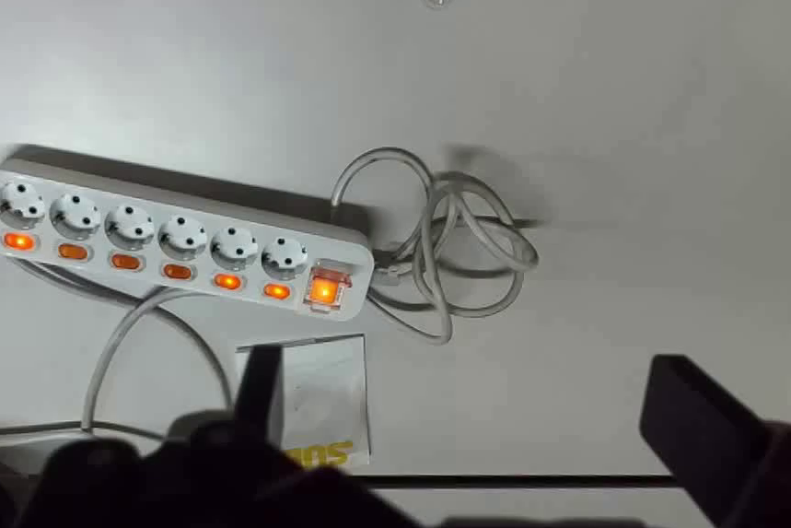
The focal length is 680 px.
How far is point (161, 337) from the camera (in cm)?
63.2
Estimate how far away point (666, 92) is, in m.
0.582
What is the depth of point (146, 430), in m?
0.677
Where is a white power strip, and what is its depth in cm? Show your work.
Pixel: (94, 224)
Opposite edges: (164, 285), (183, 193)
Apparent size = sqrt((183 - 164)^2 + (285 - 193)^2) = 94 px
True size ≈ 7.8 cm
Distance = focal length * true size / apparent size = 680 * 7.8 / 94 = 56.4 cm
